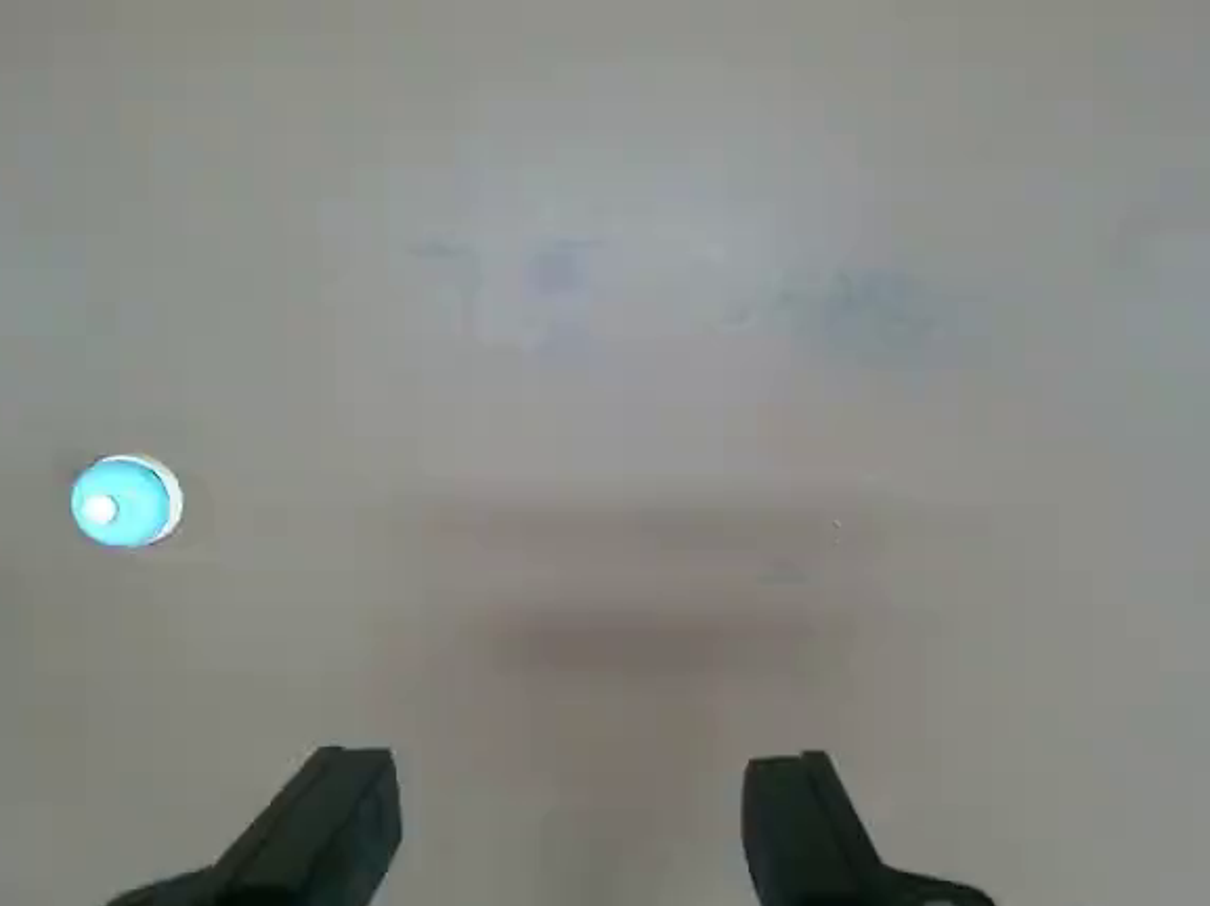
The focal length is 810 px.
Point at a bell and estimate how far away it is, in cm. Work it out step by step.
Pixel: (122, 506)
Edge pixels: (126, 456), (126, 546)
Span in pixels = 546 - 456 = 90 px
Real span: about 6.1 cm
Distance = focal length * real span / span in pixels = 810 * 6.1 / 90 = 54.9 cm
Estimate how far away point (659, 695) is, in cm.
60.1
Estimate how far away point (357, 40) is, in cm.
51.2
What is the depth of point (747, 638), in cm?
59.4
